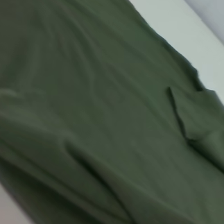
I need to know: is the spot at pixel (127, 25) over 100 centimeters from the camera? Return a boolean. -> False
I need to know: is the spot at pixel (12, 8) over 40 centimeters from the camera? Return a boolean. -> True
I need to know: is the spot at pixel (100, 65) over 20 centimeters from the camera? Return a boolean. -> True
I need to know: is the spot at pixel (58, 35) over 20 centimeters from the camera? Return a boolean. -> True
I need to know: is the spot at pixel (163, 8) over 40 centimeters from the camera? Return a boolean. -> True
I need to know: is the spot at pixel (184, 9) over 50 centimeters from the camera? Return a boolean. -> True
